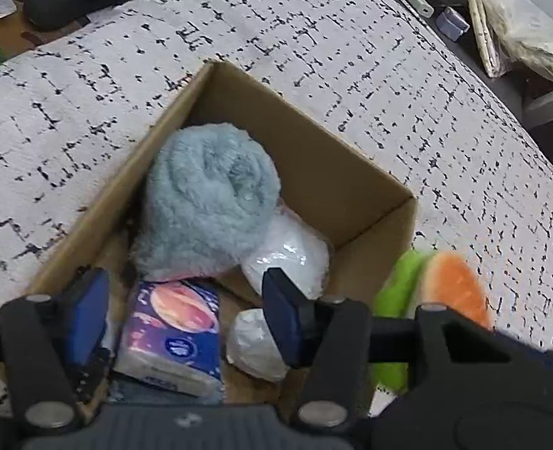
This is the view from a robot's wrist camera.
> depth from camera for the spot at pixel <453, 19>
around 742 mm
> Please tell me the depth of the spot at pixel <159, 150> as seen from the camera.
around 238 mm
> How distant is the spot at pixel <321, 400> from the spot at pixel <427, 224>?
around 383 mm
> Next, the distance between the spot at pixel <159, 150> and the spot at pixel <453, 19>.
around 714 mm
